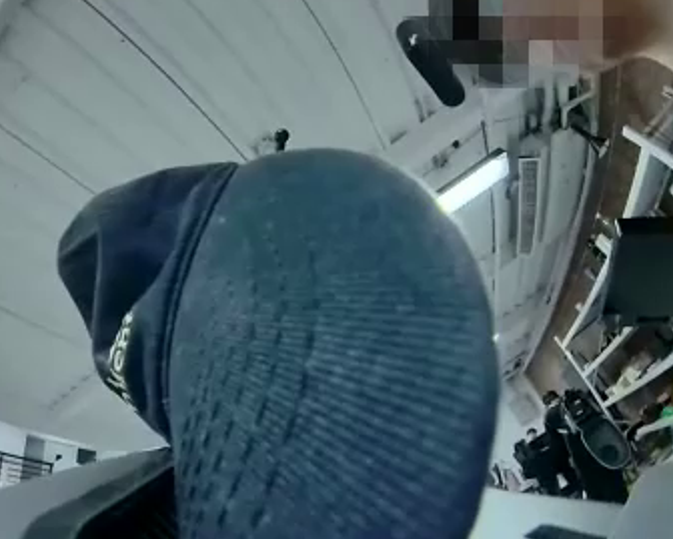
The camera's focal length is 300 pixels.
[request] Let me know the depth of the point at (x=39, y=329). I need it in metres. No need to be exact.
[reply] The distance from the camera to the point at (x=39, y=329) is 1.5 m.
[request] i need the depth for the point at (x=21, y=141)
I need it in metres. No need to be exact.
[reply] In this image, the depth of the point at (x=21, y=141) is roughly 0.9 m.
[request] Estimate how far from the lens the point at (x=479, y=187) is. I need it in metres. No need to be exact.
[reply] Along the camera's viewing axis, the point at (x=479, y=187) is 2.0 m out.
[request] Please report the distance between the lens and the point at (x=121, y=37). I need it in metres. No need to be exact.
[reply] From where the picture was taken, the point at (x=121, y=37) is about 0.9 m away.
[request] How far off is the point at (x=349, y=37) from whoever took this picture in metres? No need to be exact.
[reply] The range from the camera to the point at (x=349, y=37) is 1.4 m.
[request] Estimate the distance between the camera and the point at (x=101, y=45). I need it in metres. No need to be exact.
[reply] As far as I can tell, the point at (x=101, y=45) is 0.9 m from the camera.
[request] How far from the camera would you say the point at (x=55, y=385) is in metres? No need to be exact.
[reply] The z-distance from the camera to the point at (x=55, y=385) is 1.9 m.
